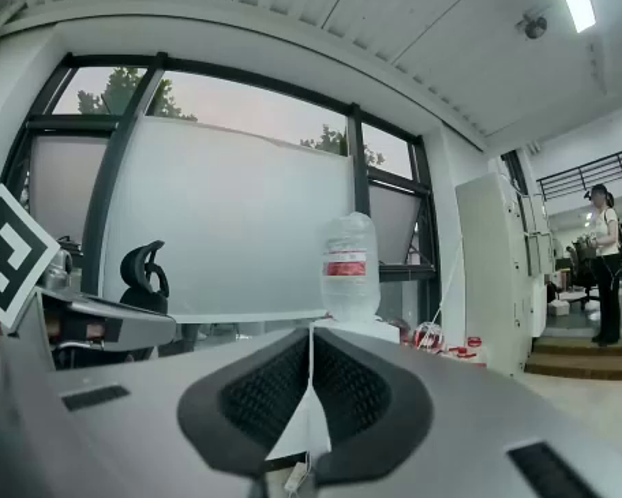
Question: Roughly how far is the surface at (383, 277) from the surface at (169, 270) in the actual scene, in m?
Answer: Looks like 1.440 m.

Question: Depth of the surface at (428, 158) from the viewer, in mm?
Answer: It's about 1920 mm away.

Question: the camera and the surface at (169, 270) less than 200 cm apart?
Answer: yes

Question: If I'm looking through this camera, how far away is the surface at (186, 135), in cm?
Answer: 107.0 cm, roughly.

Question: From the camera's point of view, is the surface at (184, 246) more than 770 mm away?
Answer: yes

